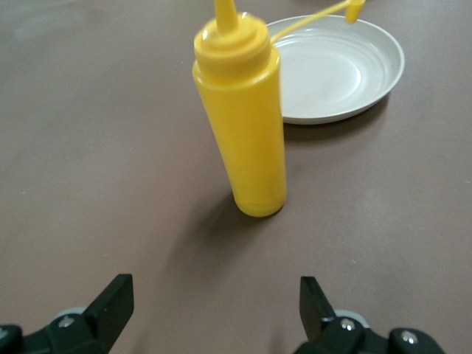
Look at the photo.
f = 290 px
How much do I need to move up or down, in my own frame, to center the gripper on the bottle at x=237, y=66? Tell me briefly. Offset is 115 mm up.
The plate at x=341, y=66, left or right of the fingertips, and how much? Tell me briefly. Estimate: 135 mm right.
Please report the left/right offset of the bottle at x=237, y=66 from the gripper. Tell me briefly. 10 mm right to line up with the bottle at x=237, y=66.
Can you tell how far the bottle at x=237, y=66 is from the camera? Tell me briefly. Close to 133 mm.
What forward advance puts the fingertips level with the plate at x=341, y=66? Tell me briefly. Still 191 mm.
